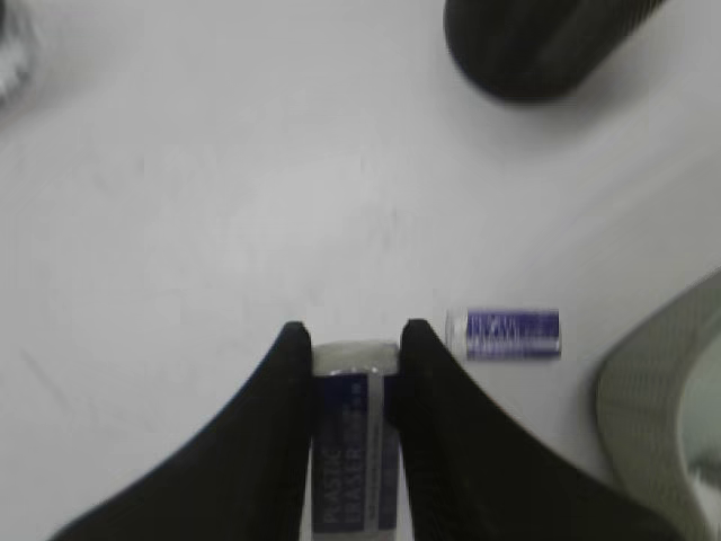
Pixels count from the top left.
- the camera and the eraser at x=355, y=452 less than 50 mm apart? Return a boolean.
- False
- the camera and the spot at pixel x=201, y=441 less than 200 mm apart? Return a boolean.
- True
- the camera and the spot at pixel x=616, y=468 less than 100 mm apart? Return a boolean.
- False
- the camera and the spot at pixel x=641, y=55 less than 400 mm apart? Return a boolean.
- True
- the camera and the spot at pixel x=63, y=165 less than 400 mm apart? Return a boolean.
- True
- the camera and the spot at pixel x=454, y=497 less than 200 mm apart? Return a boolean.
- True
